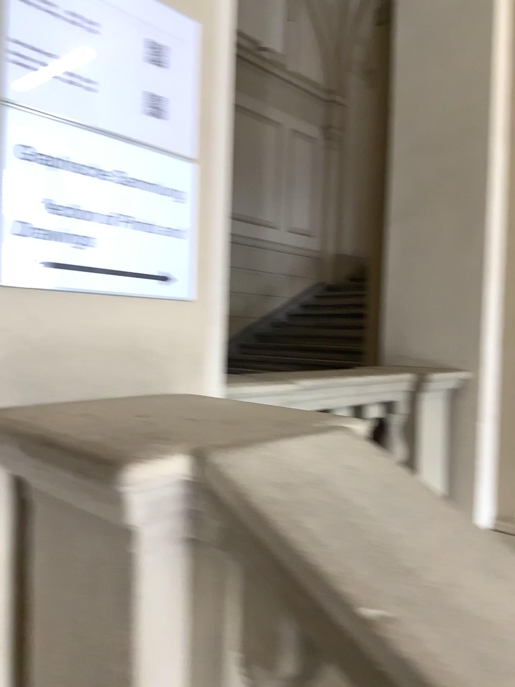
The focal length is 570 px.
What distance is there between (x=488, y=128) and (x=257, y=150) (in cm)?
202

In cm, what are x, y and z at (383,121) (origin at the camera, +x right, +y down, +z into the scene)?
(68, -114, 304)

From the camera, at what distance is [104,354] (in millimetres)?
1153

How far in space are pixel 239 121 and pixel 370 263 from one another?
192 centimetres

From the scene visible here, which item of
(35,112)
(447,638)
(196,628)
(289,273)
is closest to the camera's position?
(447,638)

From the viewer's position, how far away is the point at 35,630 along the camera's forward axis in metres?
0.77

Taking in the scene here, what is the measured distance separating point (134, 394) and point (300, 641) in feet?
1.89

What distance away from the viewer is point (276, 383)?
164 centimetres

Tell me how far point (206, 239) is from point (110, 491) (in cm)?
66

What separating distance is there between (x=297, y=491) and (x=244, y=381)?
0.89 meters

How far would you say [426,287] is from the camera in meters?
2.92

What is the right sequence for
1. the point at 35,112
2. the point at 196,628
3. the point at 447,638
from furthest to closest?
1. the point at 35,112
2. the point at 196,628
3. the point at 447,638

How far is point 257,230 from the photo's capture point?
1.30 metres

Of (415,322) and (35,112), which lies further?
(415,322)

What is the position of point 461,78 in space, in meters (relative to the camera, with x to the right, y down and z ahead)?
(1.05, -1.32, 2.93)

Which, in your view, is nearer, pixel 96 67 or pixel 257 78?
pixel 96 67

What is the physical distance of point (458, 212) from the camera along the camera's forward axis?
2.98m

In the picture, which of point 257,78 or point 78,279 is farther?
point 257,78

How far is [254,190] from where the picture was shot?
1.29 m

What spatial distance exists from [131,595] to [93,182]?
0.73 metres

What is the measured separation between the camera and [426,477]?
2.74m

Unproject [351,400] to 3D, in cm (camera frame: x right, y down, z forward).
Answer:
(33, 22, 196)

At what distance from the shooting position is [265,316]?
4.48 feet
